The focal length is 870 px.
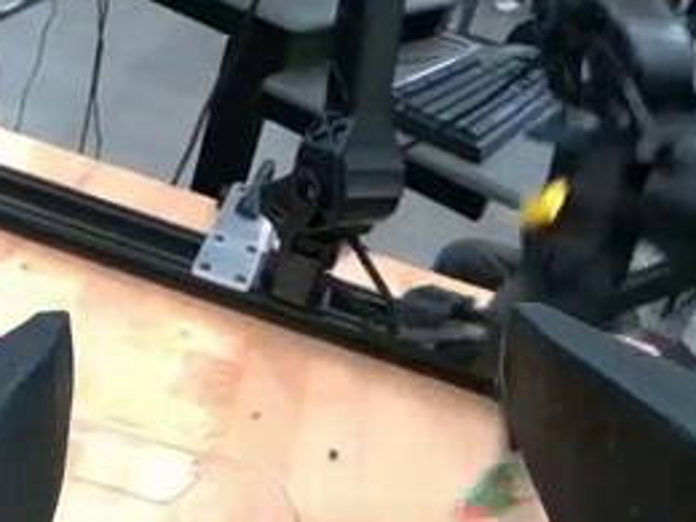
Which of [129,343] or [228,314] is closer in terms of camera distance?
[129,343]

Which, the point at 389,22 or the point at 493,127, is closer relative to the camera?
the point at 389,22

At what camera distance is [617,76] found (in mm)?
485

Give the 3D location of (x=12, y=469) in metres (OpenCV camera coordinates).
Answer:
(-0.031, 0.019, 0.078)

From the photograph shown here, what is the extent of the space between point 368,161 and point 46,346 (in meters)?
0.581

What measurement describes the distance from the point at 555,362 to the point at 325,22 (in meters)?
1.002

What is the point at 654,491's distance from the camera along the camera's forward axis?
0.273 feet

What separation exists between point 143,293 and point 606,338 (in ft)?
2.027

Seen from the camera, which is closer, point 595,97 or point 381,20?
point 595,97

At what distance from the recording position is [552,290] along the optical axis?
516mm

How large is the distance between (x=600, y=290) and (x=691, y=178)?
80 millimetres

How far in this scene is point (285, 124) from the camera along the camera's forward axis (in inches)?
40.39

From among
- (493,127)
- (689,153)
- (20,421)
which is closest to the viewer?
(20,421)

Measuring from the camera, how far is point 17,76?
2.921m

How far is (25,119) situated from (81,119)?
19.5 cm

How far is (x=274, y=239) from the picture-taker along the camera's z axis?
77.1cm

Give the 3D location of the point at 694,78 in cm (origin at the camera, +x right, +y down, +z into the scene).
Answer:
(18.4, -10.0, 49.6)

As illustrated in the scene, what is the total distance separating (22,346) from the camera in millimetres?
89

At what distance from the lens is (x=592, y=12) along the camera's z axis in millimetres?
487

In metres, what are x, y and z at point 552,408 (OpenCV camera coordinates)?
(0.021, 0.015, 0.099)

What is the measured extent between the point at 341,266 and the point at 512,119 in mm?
401

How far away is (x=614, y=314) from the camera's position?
525mm

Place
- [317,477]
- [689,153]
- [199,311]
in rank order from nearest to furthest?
[689,153] → [317,477] → [199,311]
